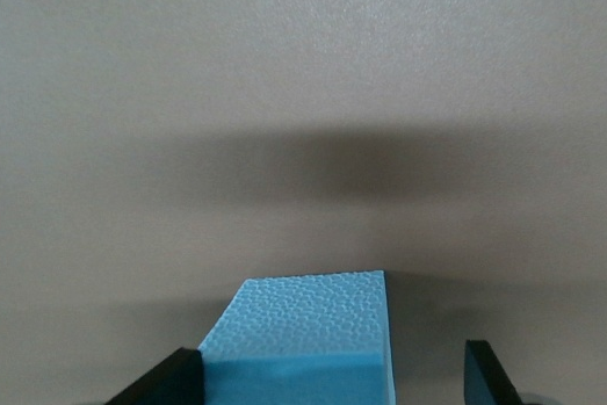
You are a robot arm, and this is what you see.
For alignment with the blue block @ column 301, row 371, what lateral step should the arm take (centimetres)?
left by 0.7
